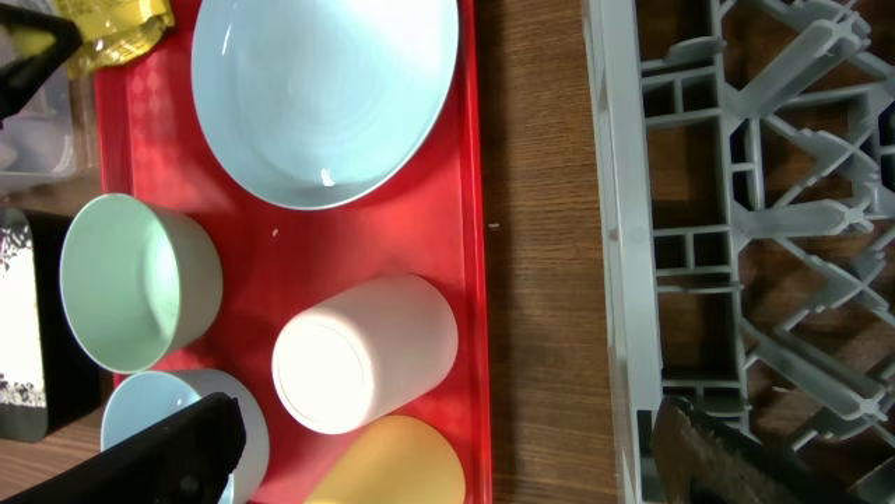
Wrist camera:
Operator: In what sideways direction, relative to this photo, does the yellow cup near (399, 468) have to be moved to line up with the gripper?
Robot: right
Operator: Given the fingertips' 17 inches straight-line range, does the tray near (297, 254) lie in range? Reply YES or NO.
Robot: YES
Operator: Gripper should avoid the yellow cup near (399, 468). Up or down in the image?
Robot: up
